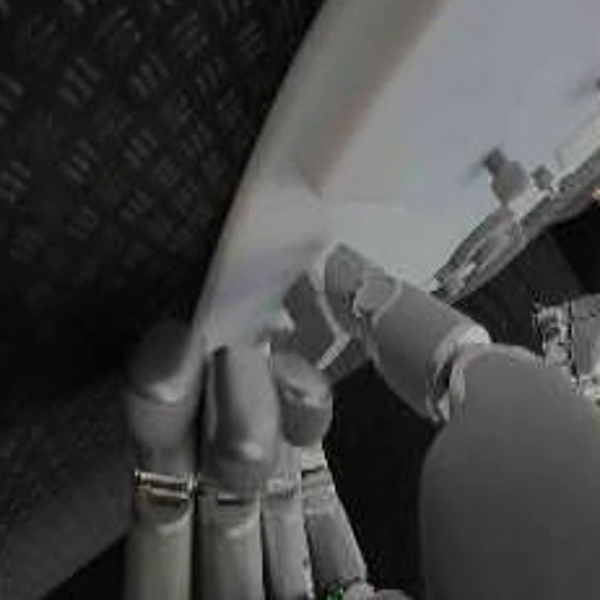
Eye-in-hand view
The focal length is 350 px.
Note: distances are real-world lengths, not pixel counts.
(1) Can you measure the spot at pixel (263, 315) to the spot at pixel (341, 297)?
Solution: My estimate is 1.3 in.
(2) For the spot at pixel (172, 307) and the spot at pixel (263, 315), which is farther from the camera?
Solution: The spot at pixel (263, 315) is the more distant one.
(3) Who's closer to the camera, the spot at pixel (585, 255) or the spot at pixel (240, 588)?
Solution: I'd say the spot at pixel (240, 588).
(4) How far does the camera sit from the spot at pixel (74, 487)?
Solution: Roughly 5.3 in from the viewpoint.
(5) Could you estimate how far the spot at pixel (341, 297) is from the camera?
Solution: Roughly 4.5 in from the viewpoint.
(6) What's the camera's distance to the spot at pixel (380, 219)?
Solution: 5.2 in, roughly.
